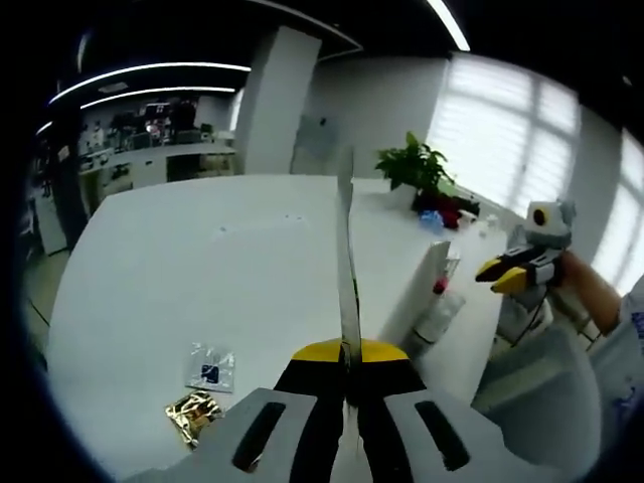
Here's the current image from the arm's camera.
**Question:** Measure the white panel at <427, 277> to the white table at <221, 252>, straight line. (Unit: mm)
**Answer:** 383 mm

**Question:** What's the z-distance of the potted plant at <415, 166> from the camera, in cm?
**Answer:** 92.8 cm

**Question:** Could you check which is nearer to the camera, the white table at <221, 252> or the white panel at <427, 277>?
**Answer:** The white panel

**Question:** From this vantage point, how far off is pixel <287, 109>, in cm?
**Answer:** 219.5 cm

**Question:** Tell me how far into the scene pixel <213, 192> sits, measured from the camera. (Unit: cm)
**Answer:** 66.6 cm

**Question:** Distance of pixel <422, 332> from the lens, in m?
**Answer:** 0.206 m

